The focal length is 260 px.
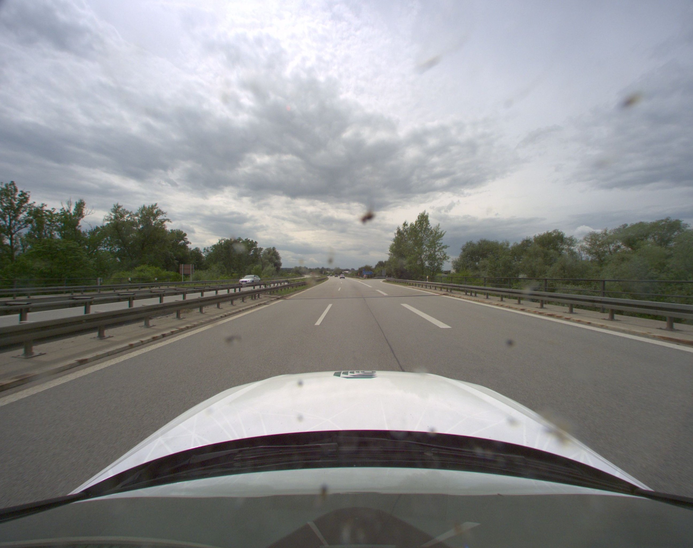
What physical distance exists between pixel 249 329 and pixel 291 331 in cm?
144

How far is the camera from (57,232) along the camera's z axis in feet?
165

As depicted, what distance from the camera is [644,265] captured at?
1348 inches

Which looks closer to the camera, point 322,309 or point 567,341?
point 567,341

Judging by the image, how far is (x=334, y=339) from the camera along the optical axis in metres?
6.32

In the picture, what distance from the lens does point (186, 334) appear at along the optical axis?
731 cm

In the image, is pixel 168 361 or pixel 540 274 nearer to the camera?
pixel 168 361

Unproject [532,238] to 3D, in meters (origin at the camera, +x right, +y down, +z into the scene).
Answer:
(40.06, -7.45, 57.29)

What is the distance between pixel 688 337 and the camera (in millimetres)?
5350

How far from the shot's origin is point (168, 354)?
5370mm

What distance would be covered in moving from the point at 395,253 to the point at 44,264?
2224 inches

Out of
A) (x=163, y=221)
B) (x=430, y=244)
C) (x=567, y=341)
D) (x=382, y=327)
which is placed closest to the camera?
(x=567, y=341)

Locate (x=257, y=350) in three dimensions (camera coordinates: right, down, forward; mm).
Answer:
(-2013, 1646, 5539)

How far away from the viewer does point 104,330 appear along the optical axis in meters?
6.05

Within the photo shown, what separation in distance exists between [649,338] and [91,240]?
7558 cm

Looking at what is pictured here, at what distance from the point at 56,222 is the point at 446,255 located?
228 ft

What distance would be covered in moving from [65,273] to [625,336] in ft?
199

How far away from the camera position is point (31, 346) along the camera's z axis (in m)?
4.69

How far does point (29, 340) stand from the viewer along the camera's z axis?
440cm

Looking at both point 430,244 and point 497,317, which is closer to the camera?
point 497,317

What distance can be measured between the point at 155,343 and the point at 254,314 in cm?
457

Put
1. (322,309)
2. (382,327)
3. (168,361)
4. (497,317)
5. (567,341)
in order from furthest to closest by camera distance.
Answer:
(322,309) → (497,317) → (382,327) → (567,341) → (168,361)

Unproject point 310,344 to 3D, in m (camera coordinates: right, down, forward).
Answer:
(-0.94, 1.62, 5.91)
